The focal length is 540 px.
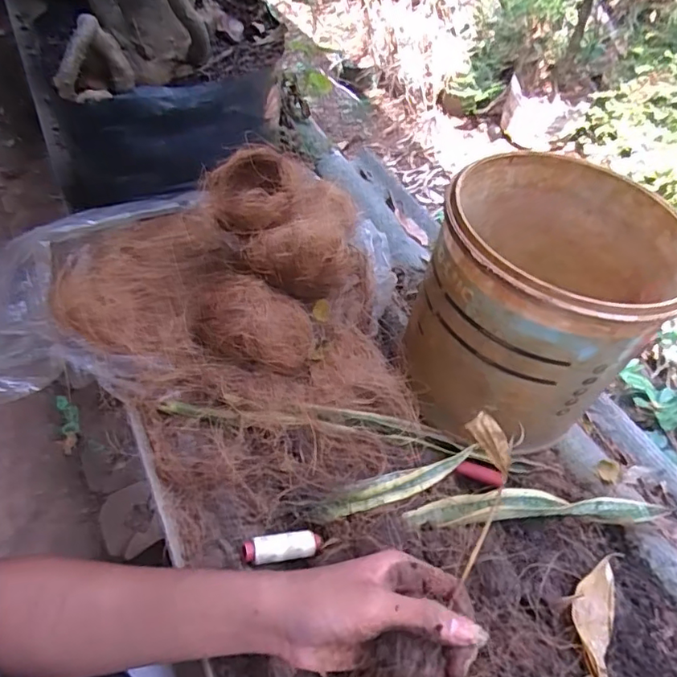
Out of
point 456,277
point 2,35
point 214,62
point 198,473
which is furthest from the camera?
point 2,35

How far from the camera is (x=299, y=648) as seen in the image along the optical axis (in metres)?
0.326

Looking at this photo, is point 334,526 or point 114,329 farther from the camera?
point 114,329

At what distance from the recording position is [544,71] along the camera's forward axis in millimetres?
2381

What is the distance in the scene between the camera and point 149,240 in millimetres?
559

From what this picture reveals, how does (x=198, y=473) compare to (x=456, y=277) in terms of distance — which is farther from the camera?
(x=198, y=473)

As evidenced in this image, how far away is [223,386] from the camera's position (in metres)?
0.466

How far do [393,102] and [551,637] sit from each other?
245.1 centimetres

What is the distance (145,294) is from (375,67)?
2.280 meters

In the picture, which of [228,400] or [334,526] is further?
[228,400]

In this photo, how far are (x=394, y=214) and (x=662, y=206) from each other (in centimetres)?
32.4

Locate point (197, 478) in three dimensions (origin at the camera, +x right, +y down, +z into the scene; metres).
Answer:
(-0.117, 0.115, 0.441)

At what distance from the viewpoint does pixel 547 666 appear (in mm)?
383

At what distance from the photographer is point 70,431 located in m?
1.211

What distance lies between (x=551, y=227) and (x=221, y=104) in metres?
0.357

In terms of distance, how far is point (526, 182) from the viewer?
18.71 inches

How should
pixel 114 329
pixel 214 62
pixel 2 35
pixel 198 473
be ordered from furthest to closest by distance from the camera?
pixel 2 35, pixel 214 62, pixel 114 329, pixel 198 473

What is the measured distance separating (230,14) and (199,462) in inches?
21.91

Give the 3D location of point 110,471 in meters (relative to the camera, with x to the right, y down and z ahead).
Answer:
(-0.502, 0.292, 1.167)

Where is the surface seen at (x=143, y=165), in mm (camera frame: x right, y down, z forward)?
(-215, -191, 577)

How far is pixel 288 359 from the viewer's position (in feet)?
1.534

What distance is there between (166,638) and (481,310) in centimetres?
29.6

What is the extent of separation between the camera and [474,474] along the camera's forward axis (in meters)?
0.462
